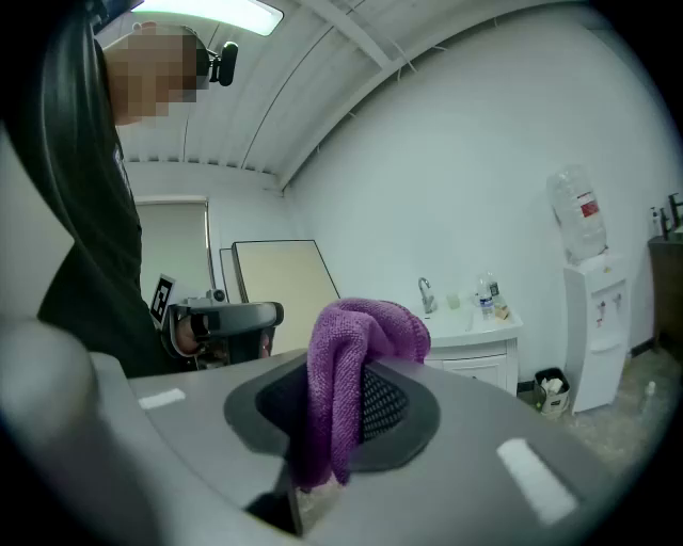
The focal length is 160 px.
- Would you say point column 264, row 140 sits under 100 cm away from the camera? Answer in JSON.
- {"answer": false}
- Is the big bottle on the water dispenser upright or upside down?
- Upside down
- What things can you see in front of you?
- Purple cloth, person, handheld device, sink, faucet, bottles, water dispenser, bin, leaning panel, ceiling light
- Estimate the distance that separates the cloth located at column 353, row 373 and point column 202, row 195. I need it in cm. Answer in JSON.
- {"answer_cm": 233}
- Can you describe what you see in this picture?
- A purple cloth hangs from a gripper in a white-walled room, with a person in dark clothes holding a device on the left and a sink and water dispenser in the background.
- Any idea how far point column 264, row 140 is from point column 264, row 387 in cm? Answer in JSON.
- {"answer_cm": 227}
